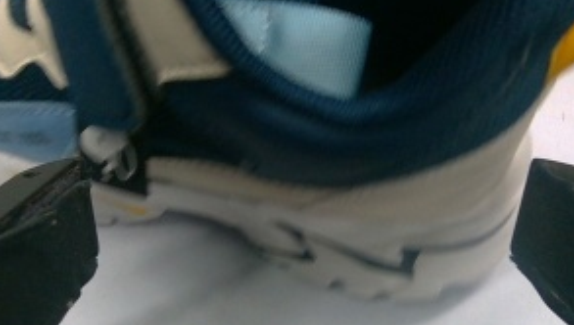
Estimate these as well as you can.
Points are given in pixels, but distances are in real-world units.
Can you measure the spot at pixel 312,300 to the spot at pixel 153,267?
0.054m
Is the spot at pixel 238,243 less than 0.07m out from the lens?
No
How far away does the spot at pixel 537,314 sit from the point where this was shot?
0.138m
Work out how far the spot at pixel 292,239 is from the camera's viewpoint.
0.130m
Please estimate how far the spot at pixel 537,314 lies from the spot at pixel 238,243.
0.102m
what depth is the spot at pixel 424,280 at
0.134m
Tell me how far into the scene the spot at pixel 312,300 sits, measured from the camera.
0.137m
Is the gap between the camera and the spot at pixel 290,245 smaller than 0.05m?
No
